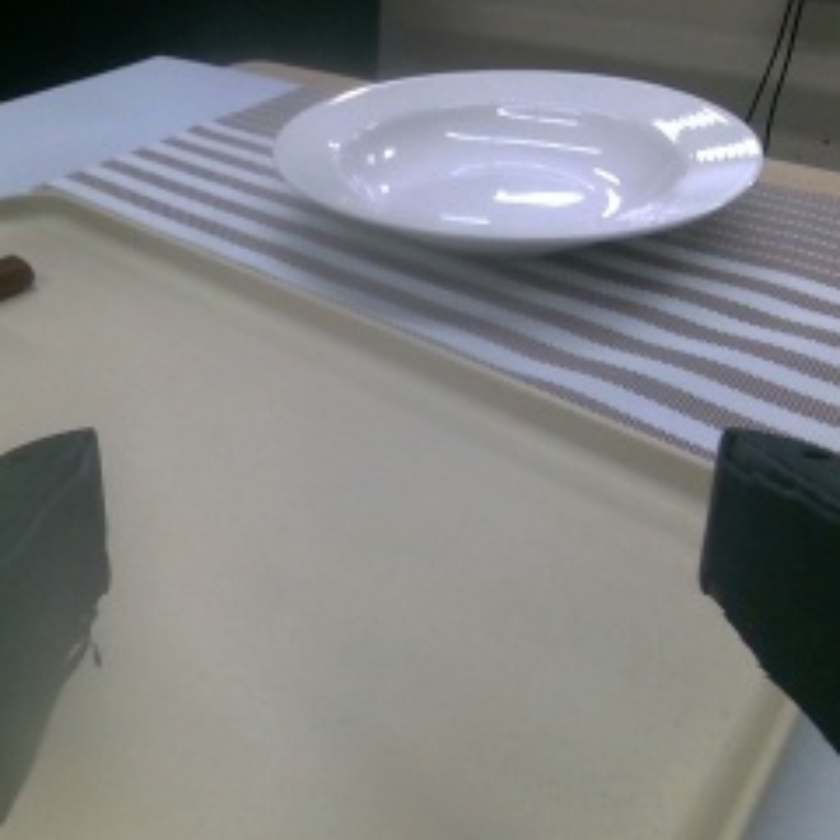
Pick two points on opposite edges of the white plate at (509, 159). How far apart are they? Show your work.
Physical size ≈ 19.8 cm
Opposite edges: (278, 161), (761, 161)
Size in pixels = 761 - 278 = 483 px
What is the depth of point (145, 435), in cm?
23.8
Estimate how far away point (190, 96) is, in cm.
54.0
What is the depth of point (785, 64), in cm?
123.7
